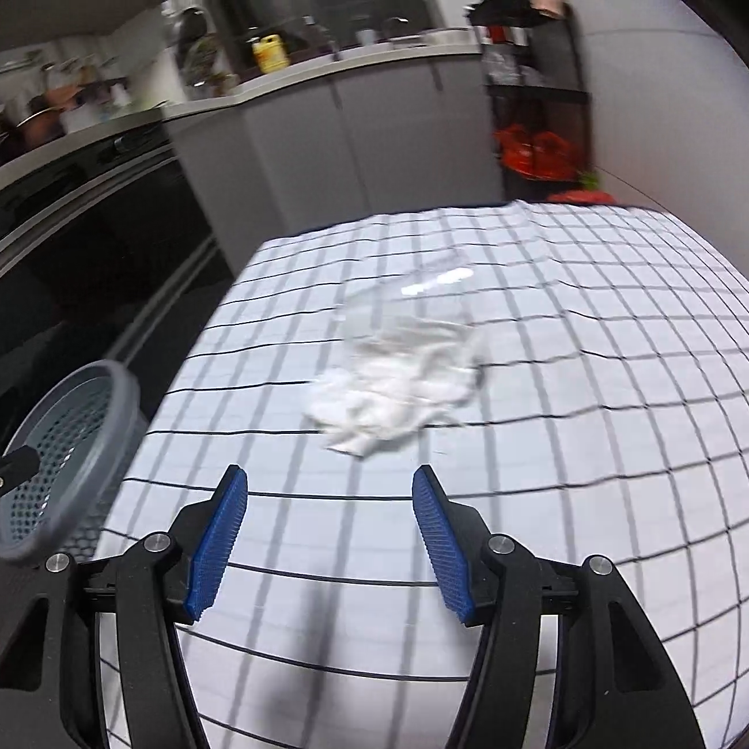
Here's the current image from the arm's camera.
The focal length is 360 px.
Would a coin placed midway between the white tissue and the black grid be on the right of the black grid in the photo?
no

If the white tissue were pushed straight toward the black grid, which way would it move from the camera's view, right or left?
right

